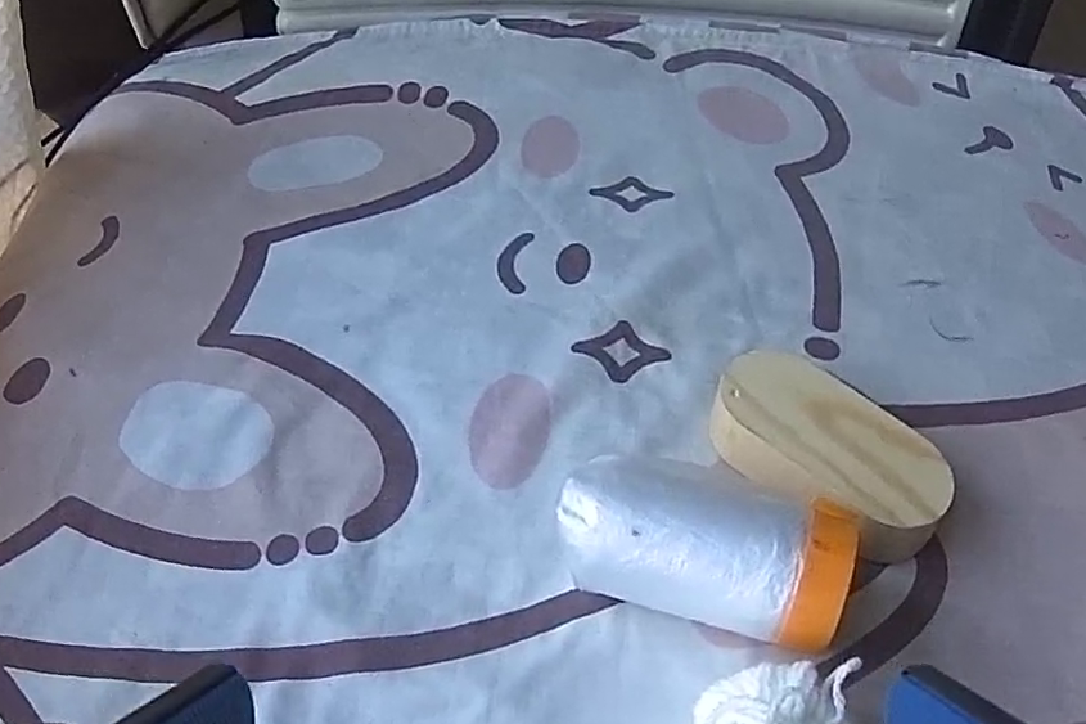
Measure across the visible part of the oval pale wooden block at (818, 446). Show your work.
True span ≈ 9.2 cm
Edges: (719, 381), (938, 525)
Apparent span = sqrt((938 - 719)^2 + (525 - 381)^2) = 262 px
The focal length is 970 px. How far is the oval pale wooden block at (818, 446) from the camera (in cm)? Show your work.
Distance = focal length * true span / apparent span = 970 * 9.2 / 262 = 34.1 cm
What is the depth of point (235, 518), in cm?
32.8
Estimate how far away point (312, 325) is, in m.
0.380
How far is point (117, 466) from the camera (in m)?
0.342
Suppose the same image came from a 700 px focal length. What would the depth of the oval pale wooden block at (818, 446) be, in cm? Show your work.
Distance = focal length * true span / apparent span = 700 * 9.2 / 262 = 24.6 cm
